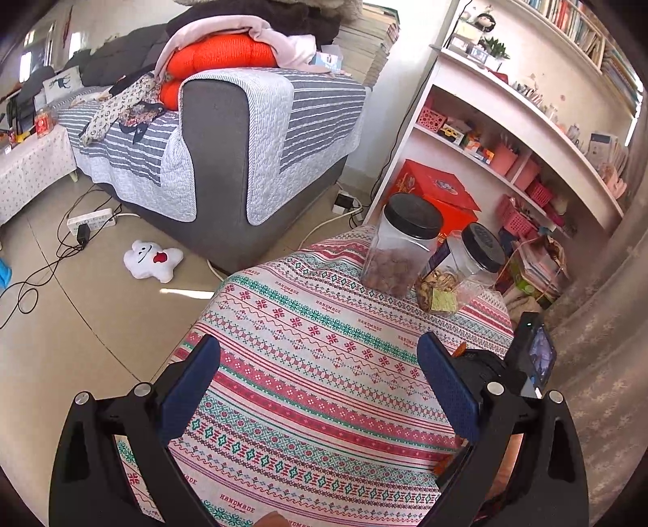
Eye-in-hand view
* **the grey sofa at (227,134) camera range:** 36cm
